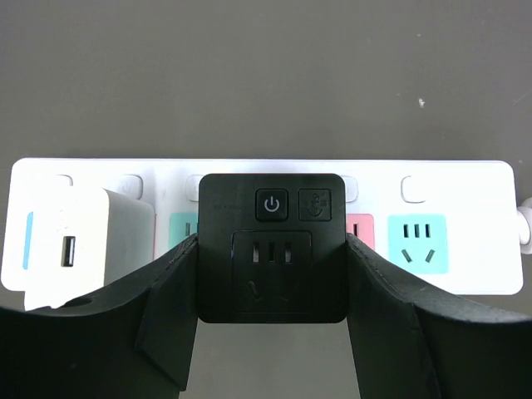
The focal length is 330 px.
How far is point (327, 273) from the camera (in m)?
0.12
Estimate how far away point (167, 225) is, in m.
0.18
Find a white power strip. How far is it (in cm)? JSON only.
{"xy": [438, 218], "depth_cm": 17.6}
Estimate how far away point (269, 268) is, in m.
0.12
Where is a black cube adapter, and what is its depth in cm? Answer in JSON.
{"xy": [272, 229], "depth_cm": 12.2}
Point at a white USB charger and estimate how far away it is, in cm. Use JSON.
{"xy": [93, 234], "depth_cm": 12.4}
